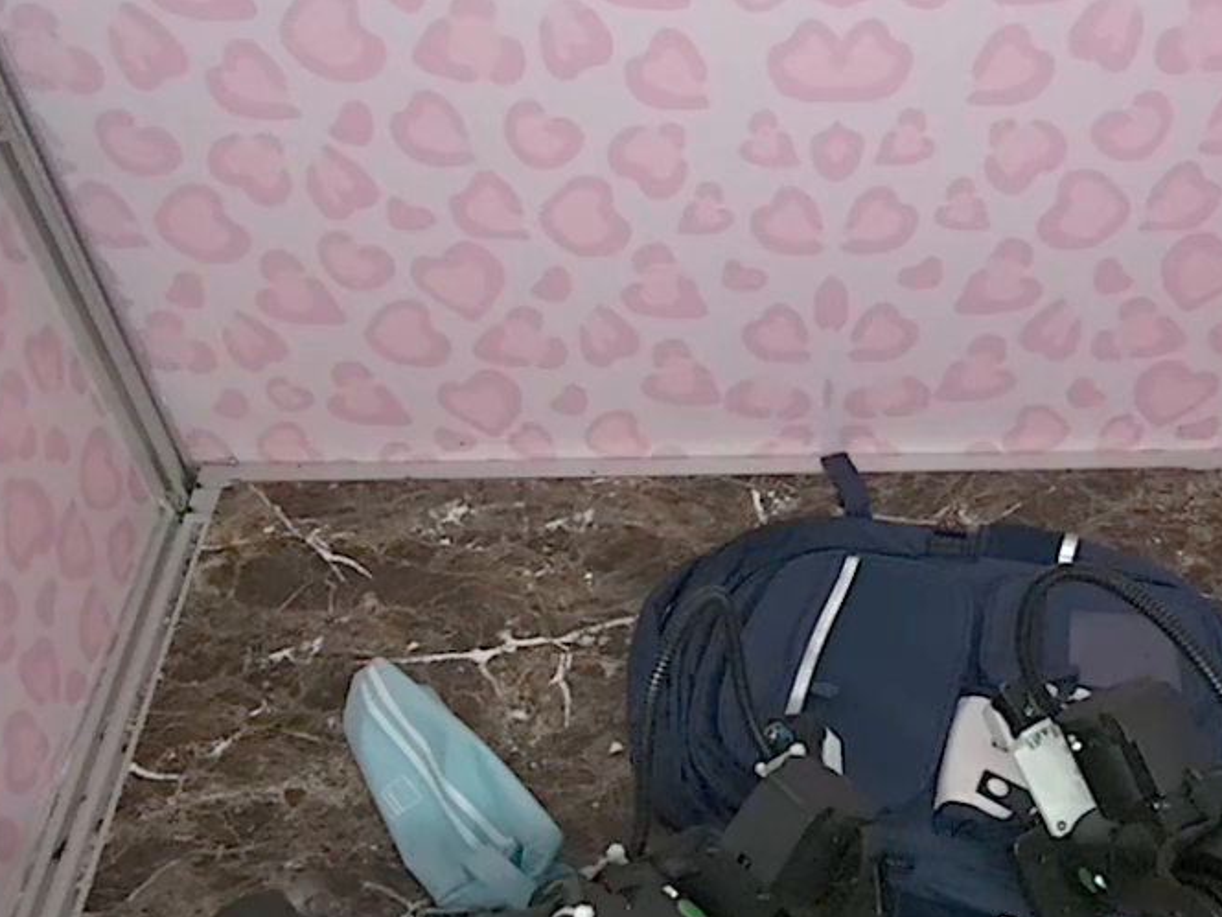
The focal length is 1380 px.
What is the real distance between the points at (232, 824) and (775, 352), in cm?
57.2
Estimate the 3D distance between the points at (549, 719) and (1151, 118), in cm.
63.6
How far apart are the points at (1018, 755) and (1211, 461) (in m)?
0.535
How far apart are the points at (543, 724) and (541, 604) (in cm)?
12.2
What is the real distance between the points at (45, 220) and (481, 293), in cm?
32.3
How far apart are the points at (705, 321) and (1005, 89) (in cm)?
30.4
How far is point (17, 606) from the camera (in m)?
1.046
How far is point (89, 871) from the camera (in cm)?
99.7
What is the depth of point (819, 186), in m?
1.060
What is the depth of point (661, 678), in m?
1.014
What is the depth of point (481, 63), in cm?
98.0
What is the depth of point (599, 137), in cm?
102.6
